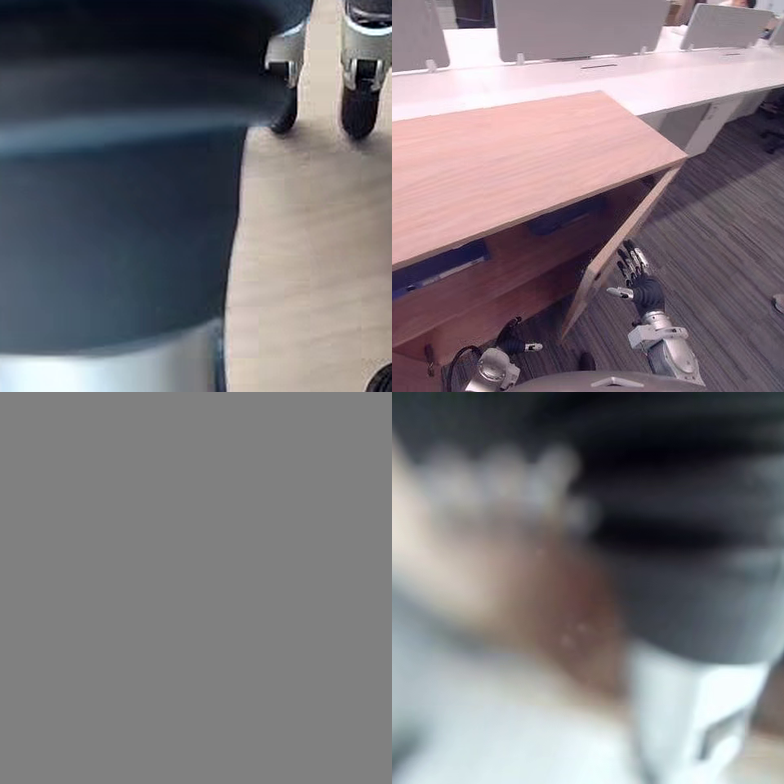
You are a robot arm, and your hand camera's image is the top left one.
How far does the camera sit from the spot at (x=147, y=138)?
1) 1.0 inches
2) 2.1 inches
2
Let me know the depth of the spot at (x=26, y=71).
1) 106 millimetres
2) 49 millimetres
2
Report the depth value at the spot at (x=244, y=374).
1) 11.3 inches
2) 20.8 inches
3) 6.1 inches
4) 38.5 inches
3
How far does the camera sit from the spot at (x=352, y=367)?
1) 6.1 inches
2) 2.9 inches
1
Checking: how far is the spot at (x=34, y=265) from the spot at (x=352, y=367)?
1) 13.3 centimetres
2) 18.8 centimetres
1
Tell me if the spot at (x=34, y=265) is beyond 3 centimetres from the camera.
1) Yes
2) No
1
